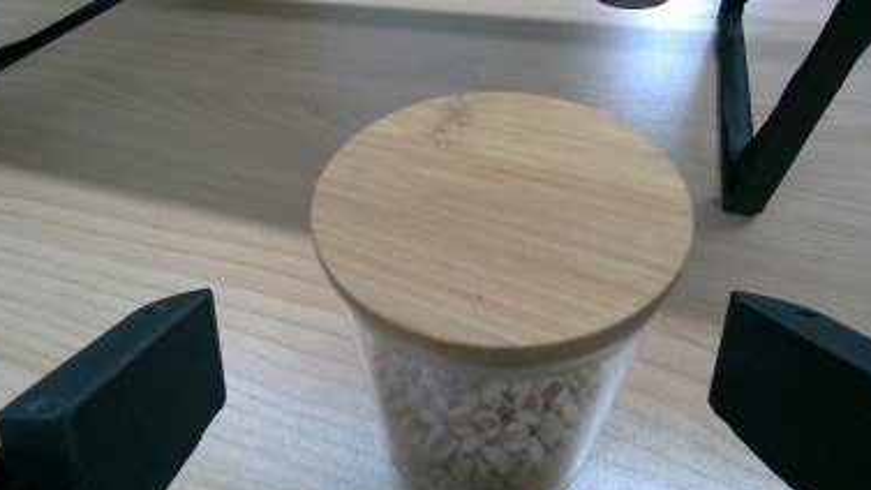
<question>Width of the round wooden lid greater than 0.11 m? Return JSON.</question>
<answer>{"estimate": false}</answer>
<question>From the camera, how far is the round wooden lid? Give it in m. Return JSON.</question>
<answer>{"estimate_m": 0.106}</answer>
